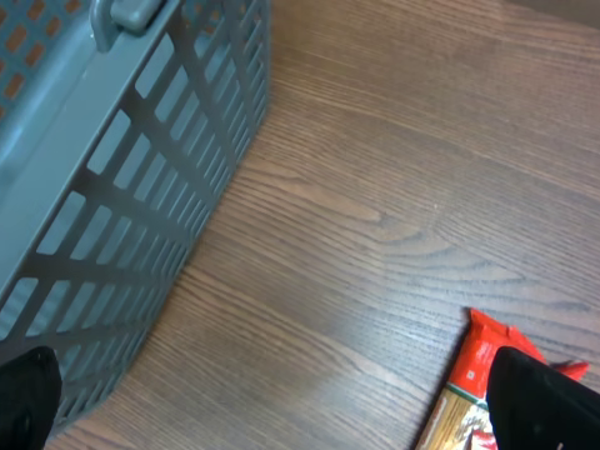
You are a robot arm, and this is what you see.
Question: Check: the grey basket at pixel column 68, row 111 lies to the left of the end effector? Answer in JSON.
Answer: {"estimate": true}

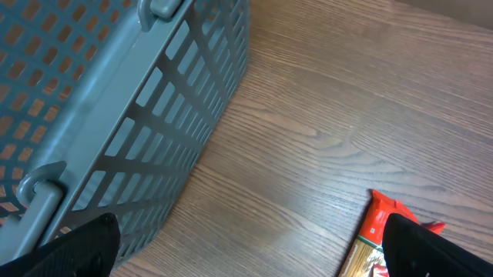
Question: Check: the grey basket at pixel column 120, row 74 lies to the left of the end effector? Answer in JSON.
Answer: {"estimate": true}

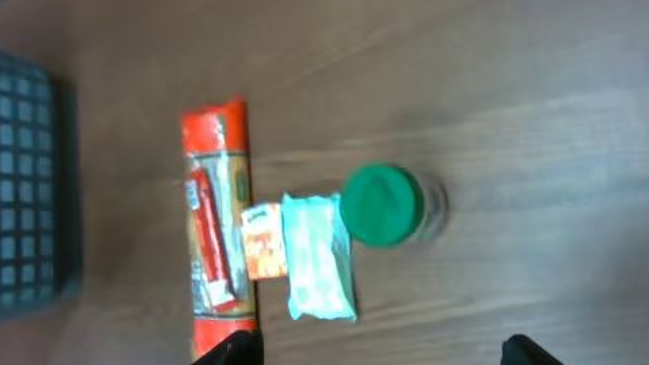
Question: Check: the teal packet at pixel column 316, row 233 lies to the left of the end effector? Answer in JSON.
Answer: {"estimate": true}

